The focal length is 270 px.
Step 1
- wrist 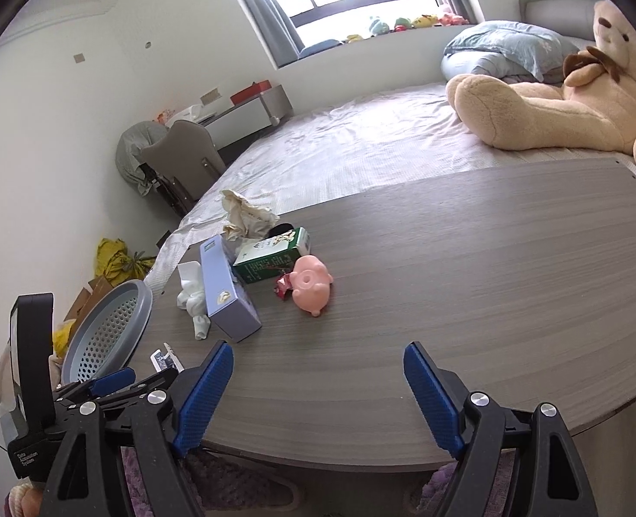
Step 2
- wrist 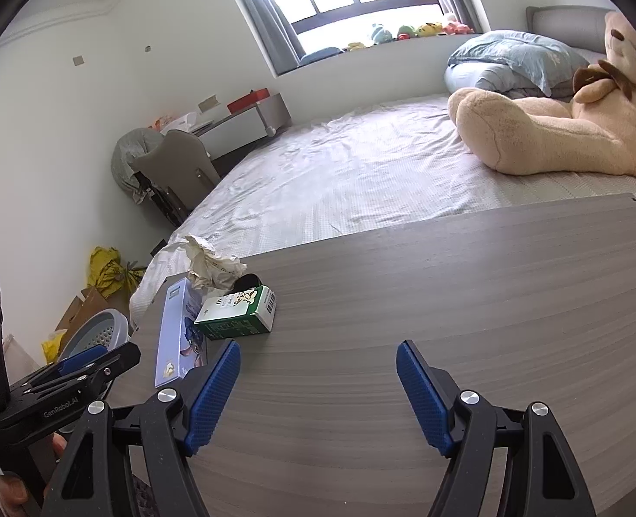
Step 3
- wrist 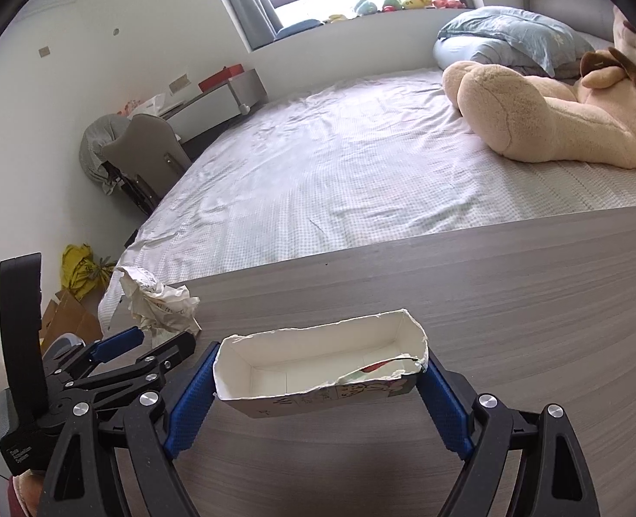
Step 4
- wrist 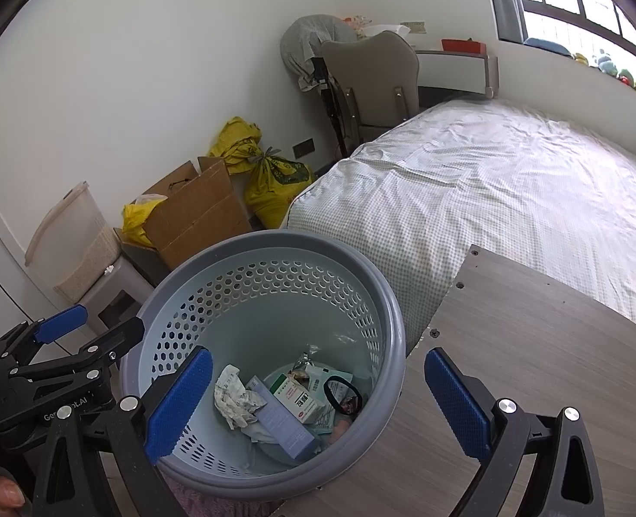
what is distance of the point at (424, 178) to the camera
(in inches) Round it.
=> 21
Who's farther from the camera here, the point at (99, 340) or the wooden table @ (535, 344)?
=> wooden table @ (535, 344)
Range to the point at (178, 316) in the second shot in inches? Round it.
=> 10
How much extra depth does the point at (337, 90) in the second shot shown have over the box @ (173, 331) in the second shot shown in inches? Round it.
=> 48
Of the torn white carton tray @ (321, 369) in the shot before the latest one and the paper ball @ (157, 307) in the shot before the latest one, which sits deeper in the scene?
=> paper ball
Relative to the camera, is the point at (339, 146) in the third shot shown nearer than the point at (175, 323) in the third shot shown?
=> no
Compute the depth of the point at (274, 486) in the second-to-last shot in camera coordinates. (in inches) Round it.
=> 4
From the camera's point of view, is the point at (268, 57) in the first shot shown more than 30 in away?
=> yes
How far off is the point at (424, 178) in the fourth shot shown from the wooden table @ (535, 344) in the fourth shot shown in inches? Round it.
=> 18
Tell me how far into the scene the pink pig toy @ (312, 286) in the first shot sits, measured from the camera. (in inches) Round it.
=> 9
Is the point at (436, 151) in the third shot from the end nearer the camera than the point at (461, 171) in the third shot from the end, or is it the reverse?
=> point at (461, 171) in the third shot from the end
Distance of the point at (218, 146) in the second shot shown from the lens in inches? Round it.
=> 55
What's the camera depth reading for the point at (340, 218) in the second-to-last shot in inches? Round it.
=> 16
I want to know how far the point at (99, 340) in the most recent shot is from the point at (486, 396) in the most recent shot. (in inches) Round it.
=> 7
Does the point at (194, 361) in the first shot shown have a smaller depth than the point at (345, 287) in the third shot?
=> no
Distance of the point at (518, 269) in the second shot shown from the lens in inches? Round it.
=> 7
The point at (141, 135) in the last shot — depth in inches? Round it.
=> 34
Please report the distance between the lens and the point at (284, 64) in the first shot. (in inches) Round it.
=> 58
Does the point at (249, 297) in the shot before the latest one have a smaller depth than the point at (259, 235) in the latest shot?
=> yes
